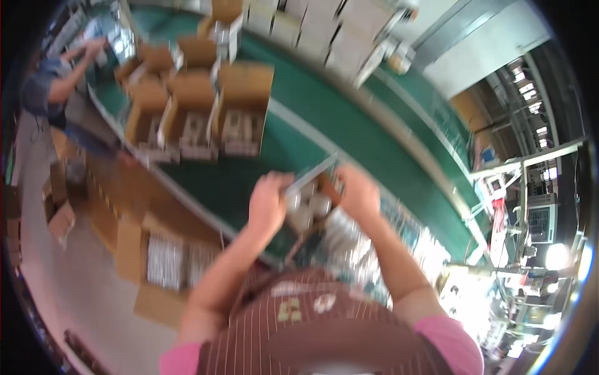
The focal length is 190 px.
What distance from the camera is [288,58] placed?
0.613 meters

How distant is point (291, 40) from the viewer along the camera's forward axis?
22.54 inches

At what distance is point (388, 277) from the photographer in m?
0.331

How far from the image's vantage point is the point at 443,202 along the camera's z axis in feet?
2.402

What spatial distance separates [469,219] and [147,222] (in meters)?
1.752

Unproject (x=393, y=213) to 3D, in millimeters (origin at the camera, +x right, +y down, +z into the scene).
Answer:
(352, 83, 642)

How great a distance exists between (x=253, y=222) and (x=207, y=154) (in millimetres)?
260

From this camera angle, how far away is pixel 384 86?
752 millimetres

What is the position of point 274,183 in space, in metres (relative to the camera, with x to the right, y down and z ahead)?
(-0.045, -0.014, 0.374)

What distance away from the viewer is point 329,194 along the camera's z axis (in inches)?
19.33

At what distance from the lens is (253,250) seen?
33.6 centimetres

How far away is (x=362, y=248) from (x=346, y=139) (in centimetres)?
39.6

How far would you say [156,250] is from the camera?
0.806 meters

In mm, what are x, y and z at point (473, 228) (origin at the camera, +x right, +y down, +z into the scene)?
(971, 207, 714)

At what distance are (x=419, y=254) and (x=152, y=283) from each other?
4.406 feet

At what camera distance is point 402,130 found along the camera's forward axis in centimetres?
64.5

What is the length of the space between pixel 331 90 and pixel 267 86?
0.360 meters

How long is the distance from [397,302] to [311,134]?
1.831ft
